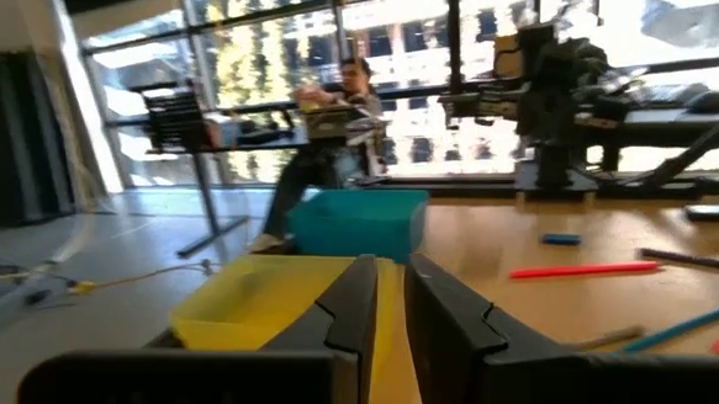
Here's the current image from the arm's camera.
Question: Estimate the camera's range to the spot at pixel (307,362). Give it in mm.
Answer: ~35 mm

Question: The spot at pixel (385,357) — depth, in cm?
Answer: ~37.0 cm

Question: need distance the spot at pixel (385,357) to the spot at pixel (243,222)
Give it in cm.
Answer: ~331.7 cm

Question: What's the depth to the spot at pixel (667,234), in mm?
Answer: ~531 mm

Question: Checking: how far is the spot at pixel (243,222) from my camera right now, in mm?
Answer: ~3516 mm

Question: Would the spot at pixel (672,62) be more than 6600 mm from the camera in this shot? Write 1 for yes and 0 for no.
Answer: 0

